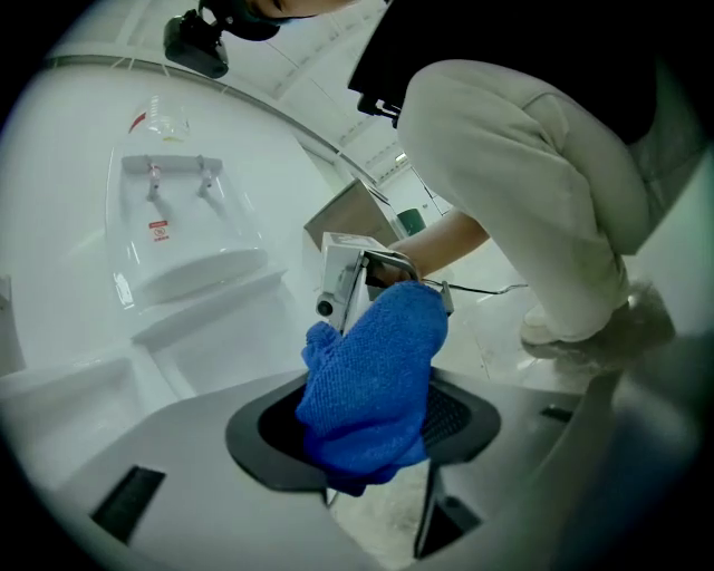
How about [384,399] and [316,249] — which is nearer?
[384,399]

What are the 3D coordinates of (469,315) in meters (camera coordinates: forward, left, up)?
(0.488, -0.360, -0.103)

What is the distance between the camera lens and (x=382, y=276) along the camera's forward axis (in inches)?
6.55

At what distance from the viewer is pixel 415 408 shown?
59 mm

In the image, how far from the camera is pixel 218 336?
229mm

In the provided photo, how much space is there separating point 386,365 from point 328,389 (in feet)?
0.08

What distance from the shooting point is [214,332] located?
225 mm

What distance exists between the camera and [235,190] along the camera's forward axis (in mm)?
322

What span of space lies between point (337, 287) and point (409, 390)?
0.422 ft

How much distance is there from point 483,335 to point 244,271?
569 mm

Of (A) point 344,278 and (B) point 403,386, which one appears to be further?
(A) point 344,278

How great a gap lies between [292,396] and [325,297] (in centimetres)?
12.5

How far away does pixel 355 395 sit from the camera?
0.192 ft

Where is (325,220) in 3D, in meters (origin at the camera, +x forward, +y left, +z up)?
(1.070, 0.224, 0.423)

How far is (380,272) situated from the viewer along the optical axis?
0.17 meters

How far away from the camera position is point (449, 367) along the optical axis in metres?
0.35

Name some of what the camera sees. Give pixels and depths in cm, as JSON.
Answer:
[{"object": "bunched blue cloth", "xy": [374, 375], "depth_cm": 6.3}]

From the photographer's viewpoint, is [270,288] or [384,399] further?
[270,288]
